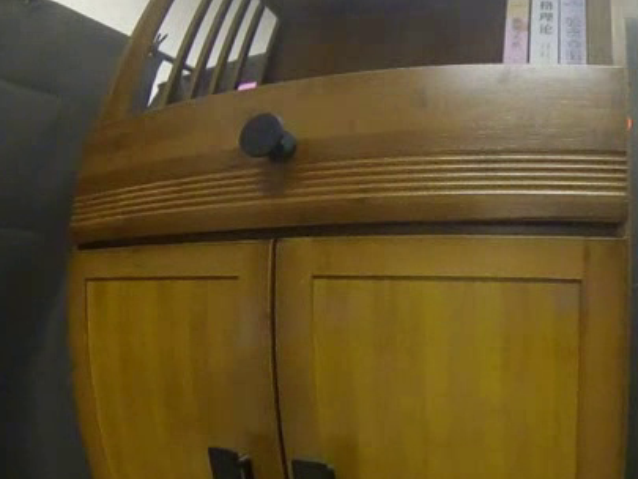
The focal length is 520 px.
pixel column 460, row 153 observed depth (meters):
0.382
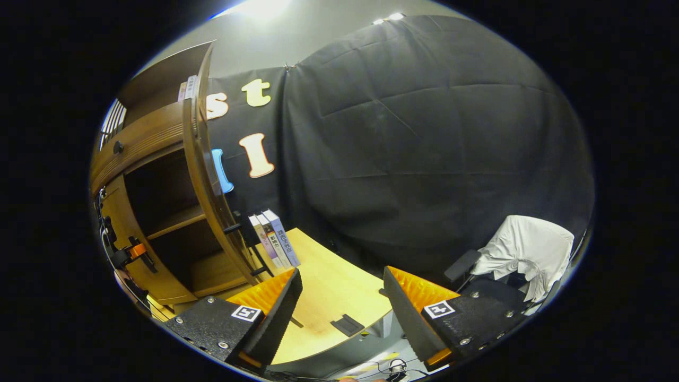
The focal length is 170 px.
pixel column 292, row 225 observed depth (meters):
1.153
